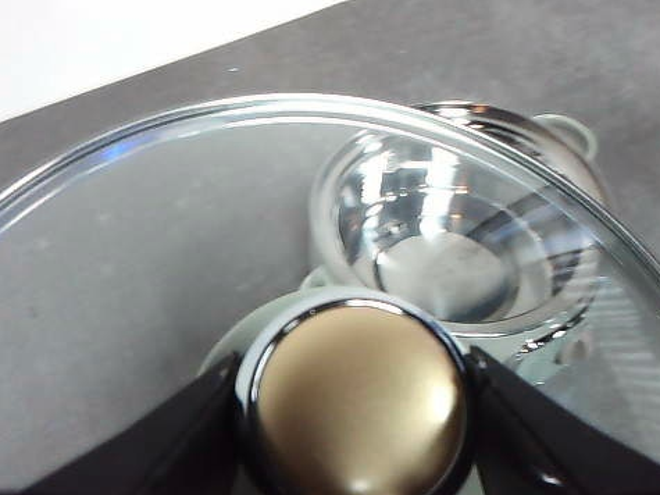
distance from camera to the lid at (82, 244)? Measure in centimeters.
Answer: The camera is 58 cm from the lid at (82, 244).
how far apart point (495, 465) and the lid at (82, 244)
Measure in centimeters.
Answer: It comes to 54 cm.
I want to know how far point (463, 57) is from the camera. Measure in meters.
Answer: Maybe 0.81 m.
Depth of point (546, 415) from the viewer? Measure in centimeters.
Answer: The depth is 10 cm.
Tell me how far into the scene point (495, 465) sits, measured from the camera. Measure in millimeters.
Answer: The depth is 105 mm.
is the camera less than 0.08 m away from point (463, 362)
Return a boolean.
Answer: false
